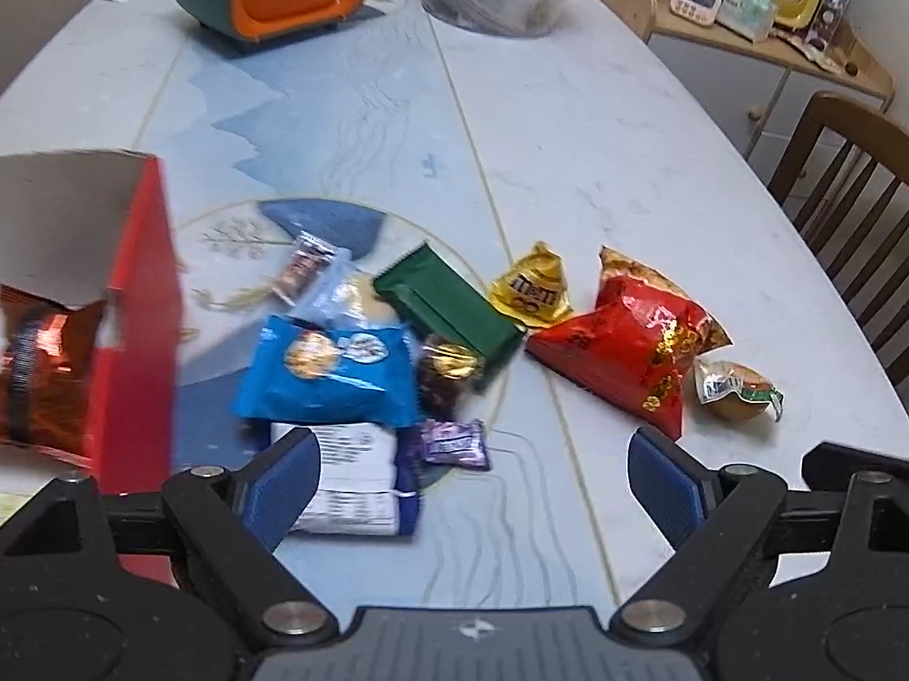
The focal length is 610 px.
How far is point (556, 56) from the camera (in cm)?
70.6
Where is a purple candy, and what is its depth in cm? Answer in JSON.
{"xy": [452, 442], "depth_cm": 30.9}
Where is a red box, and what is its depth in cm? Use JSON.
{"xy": [143, 319], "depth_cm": 24.1}
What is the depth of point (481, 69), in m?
0.64
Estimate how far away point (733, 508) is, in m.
0.08
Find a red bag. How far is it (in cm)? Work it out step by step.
Pixel: (624, 351)
Edges: (599, 396), (661, 289)
Size in the image = sqrt((661 - 599)^2 + (396 - 289)^2) = 124 px
Actual size ≈ 7.2 cm
Depth = focal length * actual size / size in the image = 610 * 7.2 / 124 = 35.4 cm
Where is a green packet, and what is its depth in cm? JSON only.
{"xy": [445, 310], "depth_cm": 35.4}
